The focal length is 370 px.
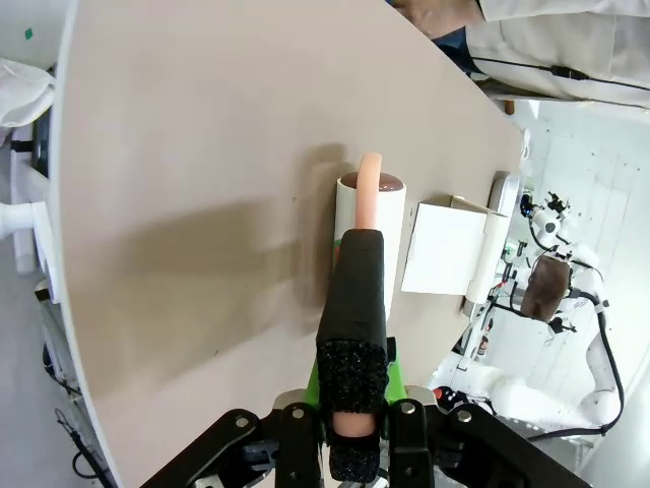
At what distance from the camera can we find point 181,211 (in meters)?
0.153

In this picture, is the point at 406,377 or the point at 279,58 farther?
the point at 406,377

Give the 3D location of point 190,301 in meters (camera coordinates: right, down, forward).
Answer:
(-0.066, 0.026, 0.171)

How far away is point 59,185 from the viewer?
104mm

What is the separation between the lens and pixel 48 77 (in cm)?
48.3

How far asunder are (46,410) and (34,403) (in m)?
0.052

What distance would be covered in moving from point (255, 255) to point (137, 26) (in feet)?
0.430

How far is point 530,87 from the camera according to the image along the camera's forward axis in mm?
521

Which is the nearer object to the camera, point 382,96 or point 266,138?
point 266,138

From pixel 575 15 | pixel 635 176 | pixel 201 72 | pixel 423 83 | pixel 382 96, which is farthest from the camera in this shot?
pixel 635 176

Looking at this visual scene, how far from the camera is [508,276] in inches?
79.97

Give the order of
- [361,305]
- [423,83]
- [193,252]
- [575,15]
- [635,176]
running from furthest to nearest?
[635,176] > [575,15] > [423,83] > [193,252] > [361,305]

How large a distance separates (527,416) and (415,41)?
1.068 m

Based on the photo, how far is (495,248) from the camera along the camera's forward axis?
15.29 inches

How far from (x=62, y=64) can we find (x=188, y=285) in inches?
4.45

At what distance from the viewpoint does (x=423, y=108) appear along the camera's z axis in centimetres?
32.8

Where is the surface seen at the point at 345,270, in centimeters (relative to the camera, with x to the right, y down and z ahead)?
(0.7, 0.8, 13.3)

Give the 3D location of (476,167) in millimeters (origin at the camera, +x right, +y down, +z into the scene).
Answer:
(250, -135, 566)

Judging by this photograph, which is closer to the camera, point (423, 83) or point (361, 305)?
point (361, 305)

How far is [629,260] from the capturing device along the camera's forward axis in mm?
2741

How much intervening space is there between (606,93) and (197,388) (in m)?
0.668

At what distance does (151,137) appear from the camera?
0.427ft

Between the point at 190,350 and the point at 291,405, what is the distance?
10.1 centimetres
